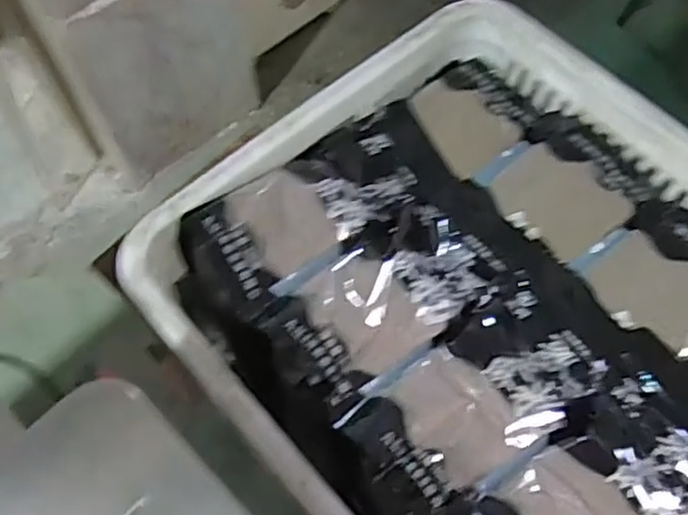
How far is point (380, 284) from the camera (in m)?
0.518
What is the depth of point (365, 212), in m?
0.562
